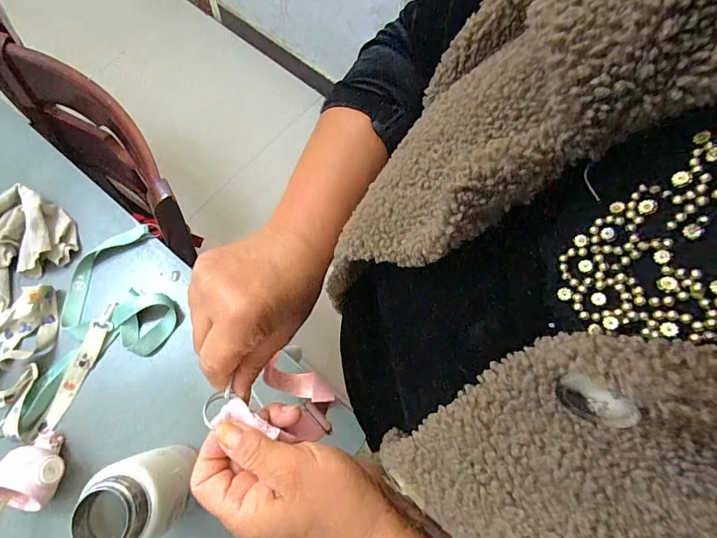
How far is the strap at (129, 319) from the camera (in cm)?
57.4
